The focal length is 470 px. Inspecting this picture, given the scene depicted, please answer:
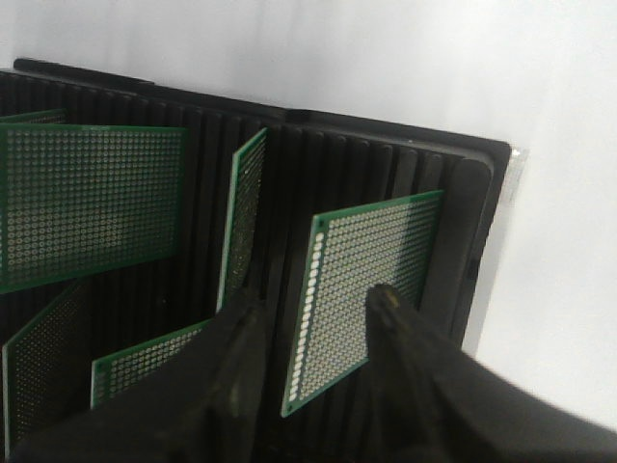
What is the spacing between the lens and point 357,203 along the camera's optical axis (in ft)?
0.625

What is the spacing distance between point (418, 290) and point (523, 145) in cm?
7.6

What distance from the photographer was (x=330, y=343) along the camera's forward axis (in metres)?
0.143

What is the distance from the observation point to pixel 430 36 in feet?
0.680

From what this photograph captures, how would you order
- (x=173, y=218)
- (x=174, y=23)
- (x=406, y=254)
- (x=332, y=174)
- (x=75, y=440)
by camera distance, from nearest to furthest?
(x=75, y=440) < (x=406, y=254) < (x=332, y=174) < (x=173, y=218) < (x=174, y=23)

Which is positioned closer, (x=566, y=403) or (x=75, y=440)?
(x=75, y=440)

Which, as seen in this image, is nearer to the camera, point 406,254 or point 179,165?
point 406,254

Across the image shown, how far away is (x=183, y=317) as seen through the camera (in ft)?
0.748

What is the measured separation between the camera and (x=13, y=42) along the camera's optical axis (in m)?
0.280

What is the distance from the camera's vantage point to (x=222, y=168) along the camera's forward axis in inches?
8.23

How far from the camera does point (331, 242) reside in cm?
12.7

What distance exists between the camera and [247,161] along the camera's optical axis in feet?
0.477

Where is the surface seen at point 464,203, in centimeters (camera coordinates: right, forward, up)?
(5.7, 17.6, 0.3)

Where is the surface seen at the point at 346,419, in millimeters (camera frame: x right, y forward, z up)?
(17, 212, -93)

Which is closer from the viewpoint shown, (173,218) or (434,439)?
(434,439)

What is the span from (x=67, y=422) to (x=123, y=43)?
0.235 metres

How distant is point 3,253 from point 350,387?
5.72 inches

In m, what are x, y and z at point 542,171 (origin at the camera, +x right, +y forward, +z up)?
(0.097, 0.198, 0.016)

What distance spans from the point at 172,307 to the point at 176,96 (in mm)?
100

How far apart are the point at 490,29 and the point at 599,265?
0.107 meters

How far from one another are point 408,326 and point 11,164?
0.462 feet

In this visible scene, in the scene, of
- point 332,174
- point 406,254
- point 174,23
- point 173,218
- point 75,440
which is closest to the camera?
point 75,440

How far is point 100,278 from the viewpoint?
9.34 inches
